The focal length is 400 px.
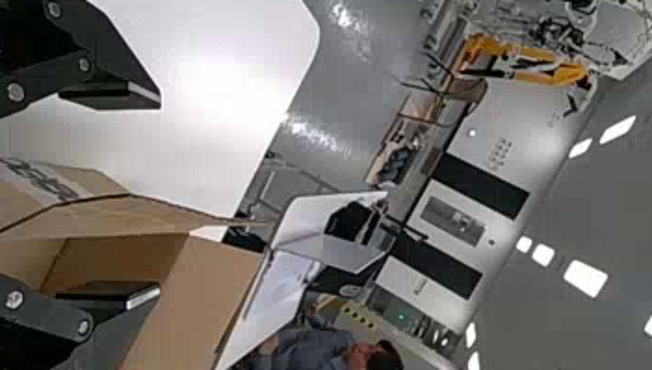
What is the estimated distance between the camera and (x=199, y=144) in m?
0.457

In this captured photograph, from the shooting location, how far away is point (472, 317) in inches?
375.32

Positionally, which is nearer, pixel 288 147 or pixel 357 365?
pixel 357 365

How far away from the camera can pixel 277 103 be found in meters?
0.541

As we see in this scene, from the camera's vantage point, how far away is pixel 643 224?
13.068 ft

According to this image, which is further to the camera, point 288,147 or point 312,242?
point 288,147

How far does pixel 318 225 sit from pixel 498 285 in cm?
873.8

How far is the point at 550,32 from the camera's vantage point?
3.494 metres

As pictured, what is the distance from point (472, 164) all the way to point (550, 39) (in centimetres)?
651.1

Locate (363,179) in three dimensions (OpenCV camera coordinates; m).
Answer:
(0.422, -0.061, 4.570)

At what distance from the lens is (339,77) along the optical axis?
286.3cm

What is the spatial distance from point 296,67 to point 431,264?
10039mm

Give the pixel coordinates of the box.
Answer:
(188, 317)

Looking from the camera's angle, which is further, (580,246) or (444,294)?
(444,294)

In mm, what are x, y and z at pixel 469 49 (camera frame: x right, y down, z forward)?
(2047, -1943, 5756)

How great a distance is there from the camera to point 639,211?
4.226 metres

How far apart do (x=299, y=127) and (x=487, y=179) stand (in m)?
8.025

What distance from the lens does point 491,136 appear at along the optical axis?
965.4 centimetres
